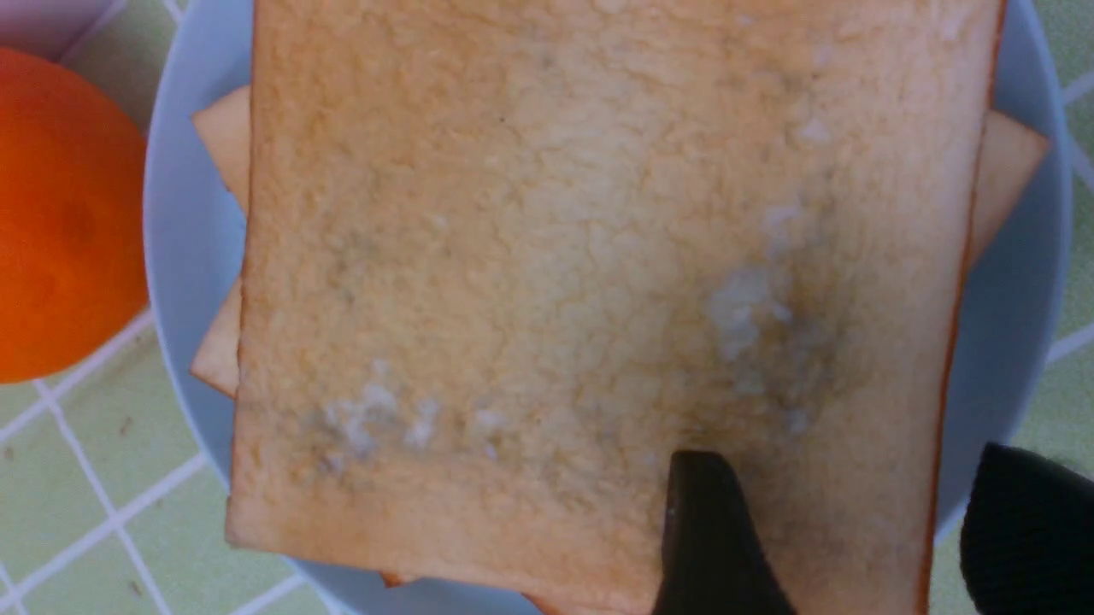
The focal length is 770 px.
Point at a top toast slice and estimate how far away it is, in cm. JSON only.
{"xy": [582, 255], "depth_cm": 11.4}
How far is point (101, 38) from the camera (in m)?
0.217
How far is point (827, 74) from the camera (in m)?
0.106
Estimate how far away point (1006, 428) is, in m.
0.145
